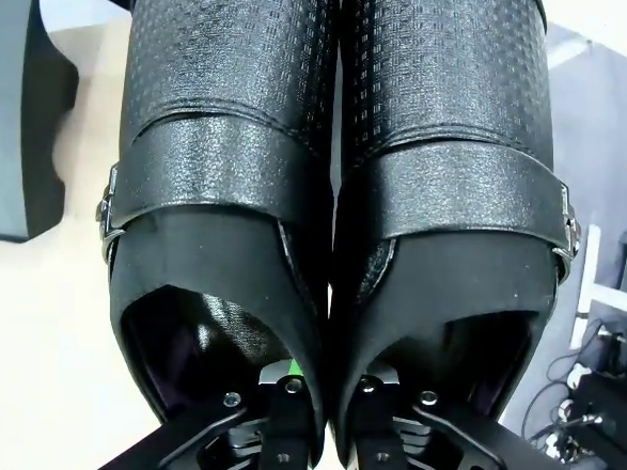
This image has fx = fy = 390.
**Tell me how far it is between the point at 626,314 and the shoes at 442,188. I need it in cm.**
177.2

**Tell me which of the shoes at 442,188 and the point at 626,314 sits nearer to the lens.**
shoes at 442,188

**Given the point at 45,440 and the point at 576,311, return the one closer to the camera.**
point at 45,440

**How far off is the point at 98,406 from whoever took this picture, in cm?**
35.6

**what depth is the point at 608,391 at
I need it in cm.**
100.5

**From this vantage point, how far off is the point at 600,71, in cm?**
119.6

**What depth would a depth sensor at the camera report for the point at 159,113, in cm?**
11.0

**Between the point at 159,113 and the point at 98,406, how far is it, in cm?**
38.6

